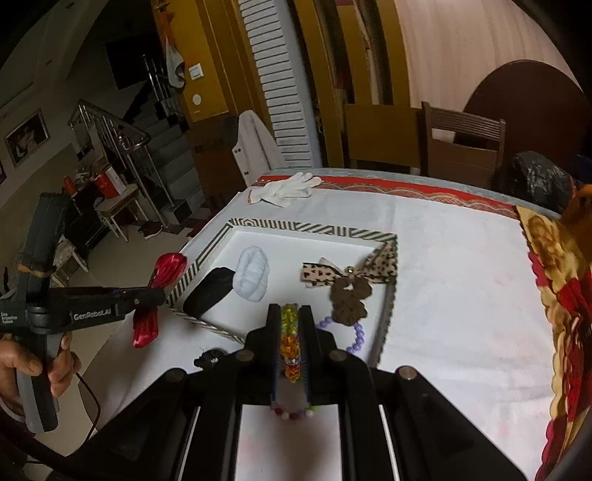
1. In a mirror-image copy of the picture, is the brown scrunchie at pixel (348, 308) farther left than the pale blue scrunchie at pixel (249, 281)?
Yes.
2. With scissors working up from the picture's bottom, which of the pale blue scrunchie at pixel (249, 281) or the white work glove do they reach first?
The pale blue scrunchie.
3. If the camera fired its flash, would the pale blue scrunchie at pixel (249, 281) catch less of that light than the white work glove?
No.
4. If a bug swapped left and right in a detector, which object would it wrongly call the left one, the pale blue scrunchie at pixel (249, 281) or the brown scrunchie at pixel (348, 308)?
The brown scrunchie.
5. Reading the picture as a north-up map, is the white work glove further south than the pale blue scrunchie at pixel (249, 281)?
No.
